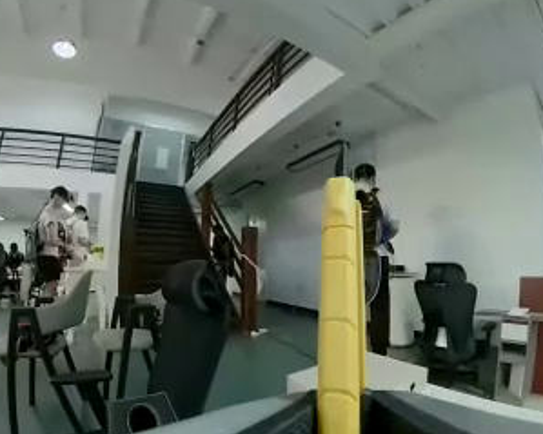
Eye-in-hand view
<question>Which one is closer up, the spot at column 262, row 197 or the spot at column 255, row 102?</question>
<answer>the spot at column 255, row 102</answer>
<question>How far away does the spot at column 220, row 77 sit from the point where this was shot?</question>
<answer>7.17 m</answer>
<question>I'd like the distance from the camera to the spot at column 393, row 200.</question>
<answer>2.97 m</answer>
<question>Find the depth of the spot at column 451, row 59.</question>
<answer>1.87 m</answer>
<question>Give me the range from the camera to the spot at column 503, row 398.</question>
<answer>1.28 m</answer>
<question>distance the spot at column 155, row 42 and the spot at column 451, row 59</question>
<answer>6.41 m</answer>
<question>Estimate depth: the spot at column 155, row 42.</question>
<answer>5.94 m</answer>
